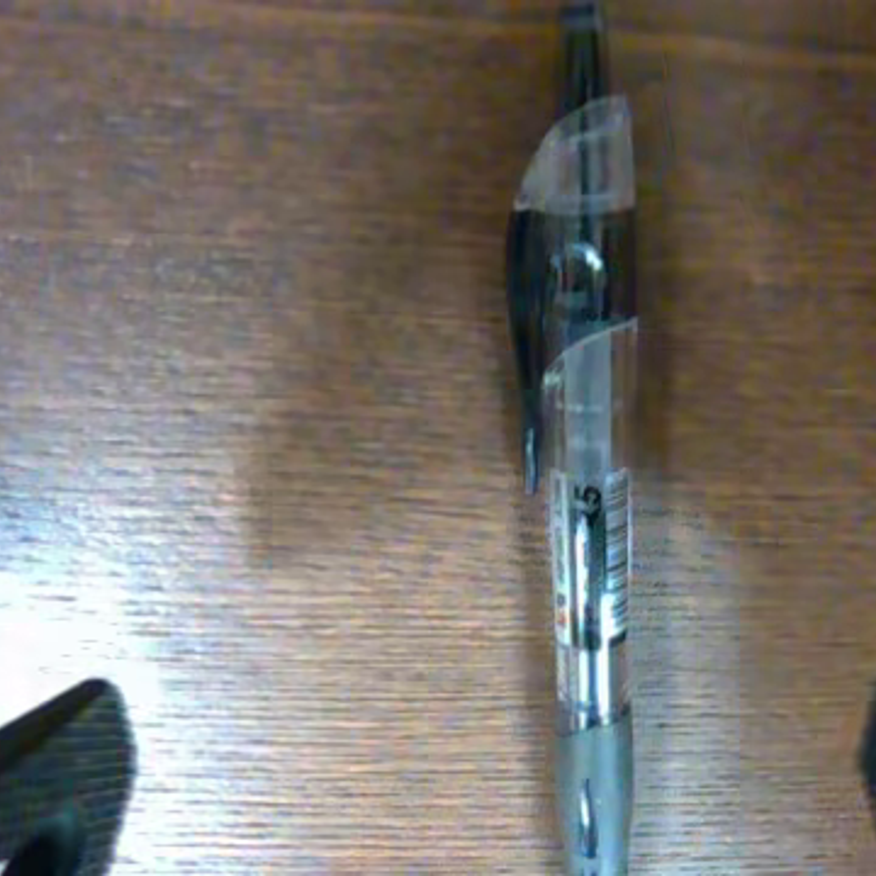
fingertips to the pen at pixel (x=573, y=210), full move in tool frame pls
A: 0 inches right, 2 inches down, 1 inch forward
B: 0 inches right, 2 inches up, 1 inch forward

B

